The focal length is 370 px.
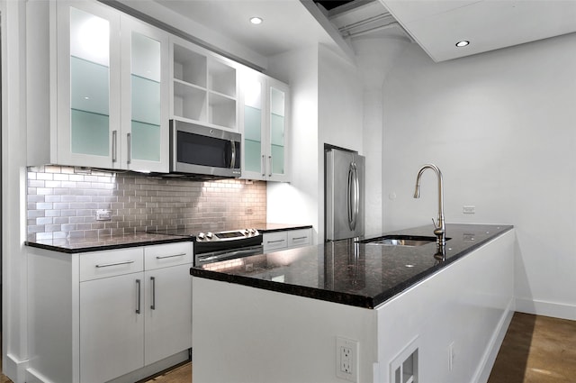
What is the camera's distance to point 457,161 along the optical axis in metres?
4.55

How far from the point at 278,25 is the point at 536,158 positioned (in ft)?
10.2

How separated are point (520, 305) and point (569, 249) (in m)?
0.79

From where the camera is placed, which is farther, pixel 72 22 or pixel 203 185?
pixel 203 185

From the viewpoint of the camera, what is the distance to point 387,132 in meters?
5.09

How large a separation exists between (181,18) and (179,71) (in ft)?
1.67

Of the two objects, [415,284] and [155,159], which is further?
[155,159]

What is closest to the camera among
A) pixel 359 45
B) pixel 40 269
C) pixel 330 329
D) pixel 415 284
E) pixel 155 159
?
pixel 330 329

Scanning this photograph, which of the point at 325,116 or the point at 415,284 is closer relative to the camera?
the point at 415,284

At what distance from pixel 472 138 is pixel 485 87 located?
59cm

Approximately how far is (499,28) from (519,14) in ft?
0.90

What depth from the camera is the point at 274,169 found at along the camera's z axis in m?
4.12

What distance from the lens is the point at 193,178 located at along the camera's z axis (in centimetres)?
363

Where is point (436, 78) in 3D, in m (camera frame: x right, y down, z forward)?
(1.87, -1.41, 4.70)

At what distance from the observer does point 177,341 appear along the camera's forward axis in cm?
266

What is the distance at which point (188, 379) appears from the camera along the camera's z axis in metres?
2.49

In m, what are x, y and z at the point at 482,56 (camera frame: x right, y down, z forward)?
(2.29, -1.58, 4.39)

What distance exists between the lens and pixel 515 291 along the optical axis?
4195mm

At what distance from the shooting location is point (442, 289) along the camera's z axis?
1623 mm

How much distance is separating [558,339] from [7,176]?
4.56 m

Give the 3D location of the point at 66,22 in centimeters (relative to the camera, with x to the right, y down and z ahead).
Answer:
(-140, -107, 236)

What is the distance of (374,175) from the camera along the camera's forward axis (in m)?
5.13

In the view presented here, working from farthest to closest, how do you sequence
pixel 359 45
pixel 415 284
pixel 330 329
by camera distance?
pixel 359 45 > pixel 415 284 > pixel 330 329
